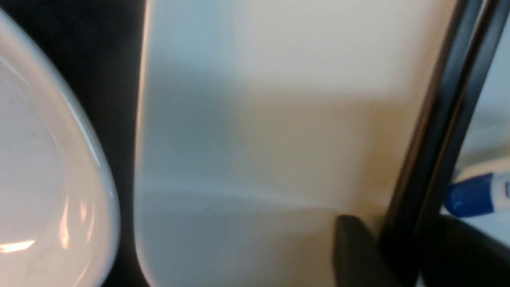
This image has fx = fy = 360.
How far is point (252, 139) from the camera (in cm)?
11.3
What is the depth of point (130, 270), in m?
0.146
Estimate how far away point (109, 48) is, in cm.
12.4
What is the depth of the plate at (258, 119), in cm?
10.8
